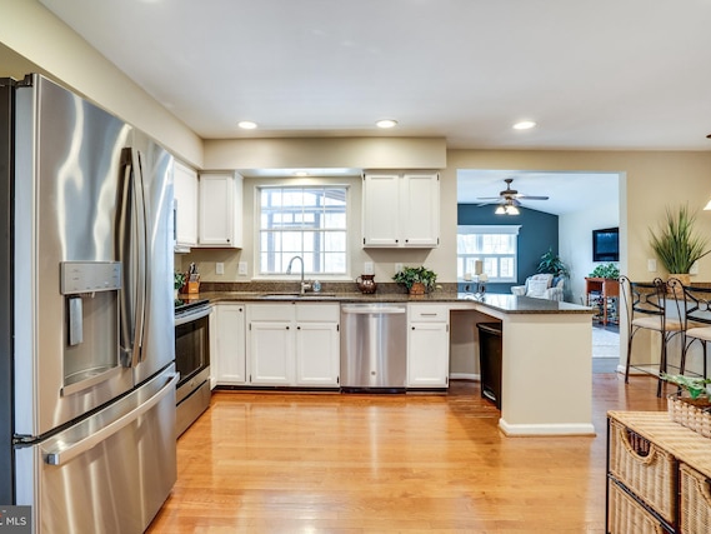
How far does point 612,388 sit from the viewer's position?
3.74 meters

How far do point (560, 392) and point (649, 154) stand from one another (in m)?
3.13

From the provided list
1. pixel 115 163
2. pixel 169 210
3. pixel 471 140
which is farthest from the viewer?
pixel 471 140

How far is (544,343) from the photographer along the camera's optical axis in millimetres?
2721

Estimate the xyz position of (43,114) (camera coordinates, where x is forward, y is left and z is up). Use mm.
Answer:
(1119, 963, 469)

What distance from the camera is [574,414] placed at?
8.99 feet

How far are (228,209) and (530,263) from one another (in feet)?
26.7

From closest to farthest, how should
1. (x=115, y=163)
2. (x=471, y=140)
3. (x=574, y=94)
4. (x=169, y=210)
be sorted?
(x=115, y=163) < (x=169, y=210) < (x=574, y=94) < (x=471, y=140)

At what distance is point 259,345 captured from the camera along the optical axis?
353cm

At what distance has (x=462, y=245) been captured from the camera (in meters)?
9.44

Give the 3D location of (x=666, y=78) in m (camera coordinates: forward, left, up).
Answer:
(2.59, -2.10, 1.28)

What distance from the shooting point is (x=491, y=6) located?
1.81 metres

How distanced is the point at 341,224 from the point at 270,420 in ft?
7.10

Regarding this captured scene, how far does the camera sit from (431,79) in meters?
2.52

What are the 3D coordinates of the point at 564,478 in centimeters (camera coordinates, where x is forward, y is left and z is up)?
(217, -119, -121)

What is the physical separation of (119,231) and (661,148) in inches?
203

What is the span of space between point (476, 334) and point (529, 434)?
4.81ft

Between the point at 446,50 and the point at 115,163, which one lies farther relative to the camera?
the point at 446,50

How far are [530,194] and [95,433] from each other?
8388 mm

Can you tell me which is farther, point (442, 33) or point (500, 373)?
point (500, 373)

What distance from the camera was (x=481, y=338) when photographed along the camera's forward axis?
3.46m

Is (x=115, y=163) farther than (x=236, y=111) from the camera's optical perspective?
No

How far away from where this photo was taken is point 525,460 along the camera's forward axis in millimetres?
2358
